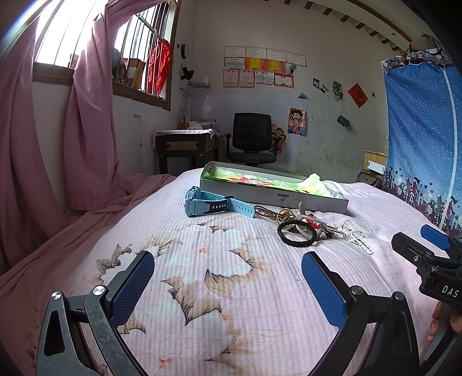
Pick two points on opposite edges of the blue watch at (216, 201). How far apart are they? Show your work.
Real size ≈ 9.1 cm
Endpoints: (185, 201), (243, 202)
Size in the image = sqrt((243 - 185)^2 + (202 - 201)^2) = 58 px
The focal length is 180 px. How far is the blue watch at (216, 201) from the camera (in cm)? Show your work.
Depth = focal length * real size / size in the image = 180 * 9.1 / 58 = 28.2 cm
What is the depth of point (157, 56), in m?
1.016
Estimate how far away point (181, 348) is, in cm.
9.8
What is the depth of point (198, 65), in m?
1.875
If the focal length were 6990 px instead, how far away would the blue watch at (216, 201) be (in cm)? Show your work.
Depth = focal length * real size / size in the image = 6990 * 9.1 / 58 = 1096.7 cm
